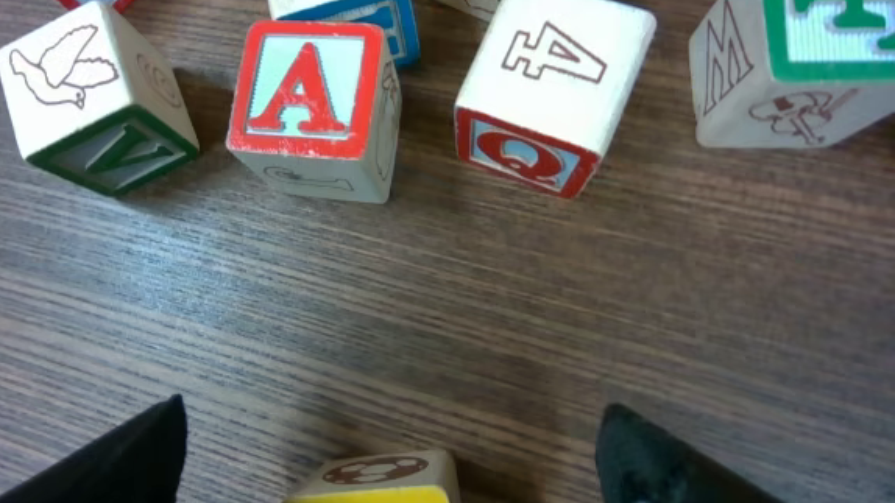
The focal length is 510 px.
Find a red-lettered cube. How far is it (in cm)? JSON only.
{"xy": [314, 120], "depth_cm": 10.4}
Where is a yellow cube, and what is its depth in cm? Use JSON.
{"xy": [381, 488], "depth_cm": 8.8}
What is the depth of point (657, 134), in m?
0.12
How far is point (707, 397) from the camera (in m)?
0.11
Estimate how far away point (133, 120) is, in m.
0.12
